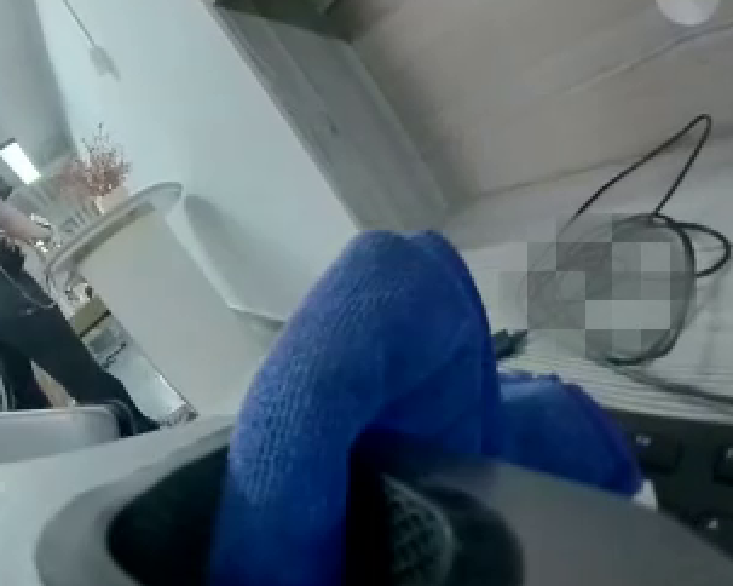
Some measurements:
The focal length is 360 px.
The nearer to the camera, of the cloth located at (335, 420) and the spot at (163, 303), is the cloth located at (335, 420).
The nearer to the camera, of the spot at (475, 10) and the spot at (589, 260), is the spot at (589, 260).
The nearer to the camera, of the spot at (105, 284) and the spot at (426, 156), is the spot at (426, 156).
The nearer to the camera, of the spot at (339, 502) and the spot at (243, 345), is the spot at (339, 502).
Going straight from the cloth located at (335, 420) to the spot at (243, 345) covers 109 centimeters.
